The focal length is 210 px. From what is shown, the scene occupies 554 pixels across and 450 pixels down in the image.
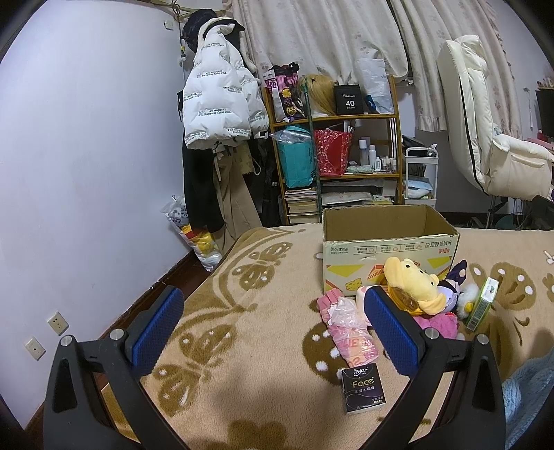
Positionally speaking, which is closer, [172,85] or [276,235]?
[276,235]

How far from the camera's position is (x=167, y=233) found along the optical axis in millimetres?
1158

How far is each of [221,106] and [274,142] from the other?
39.1cm

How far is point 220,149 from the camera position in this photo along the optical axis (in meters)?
1.012

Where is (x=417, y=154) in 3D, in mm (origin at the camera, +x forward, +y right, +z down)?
(881, 745, -369)

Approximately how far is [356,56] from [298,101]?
0.472m

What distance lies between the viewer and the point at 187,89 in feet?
2.479

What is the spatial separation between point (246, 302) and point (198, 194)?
78.9 cm

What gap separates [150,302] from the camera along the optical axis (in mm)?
1013

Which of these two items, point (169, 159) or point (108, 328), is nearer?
point (108, 328)

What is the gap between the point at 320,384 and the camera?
0.709ft

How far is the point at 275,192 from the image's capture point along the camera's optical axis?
1.273 meters

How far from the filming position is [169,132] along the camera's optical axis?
1118mm

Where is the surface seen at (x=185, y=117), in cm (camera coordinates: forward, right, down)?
(76.5, -37.2, -45.8)

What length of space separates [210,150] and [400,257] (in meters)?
0.987

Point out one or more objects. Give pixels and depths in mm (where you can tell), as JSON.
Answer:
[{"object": "yellow bear plush", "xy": [411, 287], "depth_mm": 235}, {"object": "white jacket", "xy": [217, 107], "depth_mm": 777}, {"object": "pink plastic-wrapped pack", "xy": [346, 325], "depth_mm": 269}, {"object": "open cardboard box", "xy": [387, 242], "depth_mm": 284}, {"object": "green tissue pack", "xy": [482, 304]}]

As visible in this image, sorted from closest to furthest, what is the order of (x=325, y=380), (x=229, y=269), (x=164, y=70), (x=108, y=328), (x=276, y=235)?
(x=325, y=380) → (x=229, y=269) → (x=276, y=235) → (x=108, y=328) → (x=164, y=70)

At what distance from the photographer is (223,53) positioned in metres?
0.768
